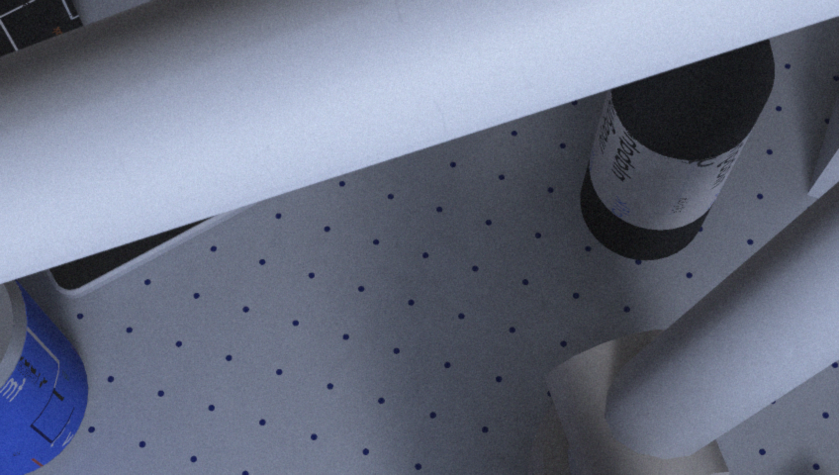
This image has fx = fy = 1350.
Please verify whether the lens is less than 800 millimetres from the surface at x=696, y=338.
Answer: Yes
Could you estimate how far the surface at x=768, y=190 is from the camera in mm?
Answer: About 649 millimetres
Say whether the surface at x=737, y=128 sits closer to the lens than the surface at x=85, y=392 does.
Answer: Yes
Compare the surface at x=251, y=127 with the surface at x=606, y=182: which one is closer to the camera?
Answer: The surface at x=251, y=127
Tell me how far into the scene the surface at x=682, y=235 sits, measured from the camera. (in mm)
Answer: About 613 millimetres
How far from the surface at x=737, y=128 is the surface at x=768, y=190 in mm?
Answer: About 149 millimetres
